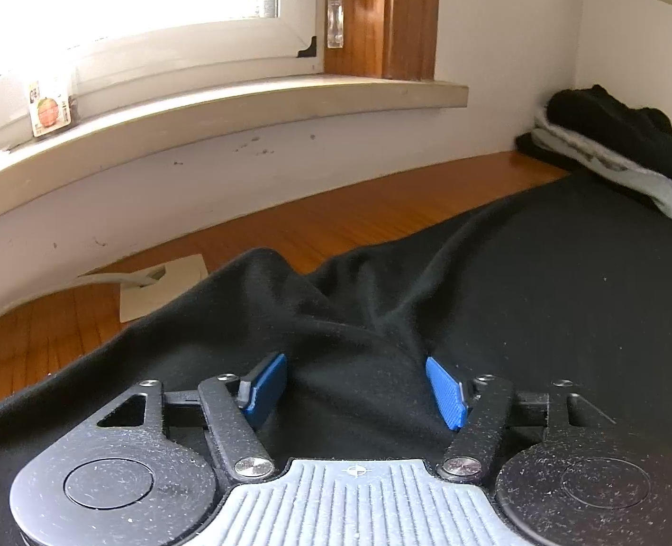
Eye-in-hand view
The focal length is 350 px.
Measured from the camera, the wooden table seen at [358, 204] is 334 millimetres away.
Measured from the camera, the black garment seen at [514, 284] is 224 millimetres away.
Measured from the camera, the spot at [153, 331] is 145 millimetres away.
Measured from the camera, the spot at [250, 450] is 70 millimetres away.
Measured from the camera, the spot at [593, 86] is 561 millimetres away.
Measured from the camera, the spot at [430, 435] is 120 millimetres away.
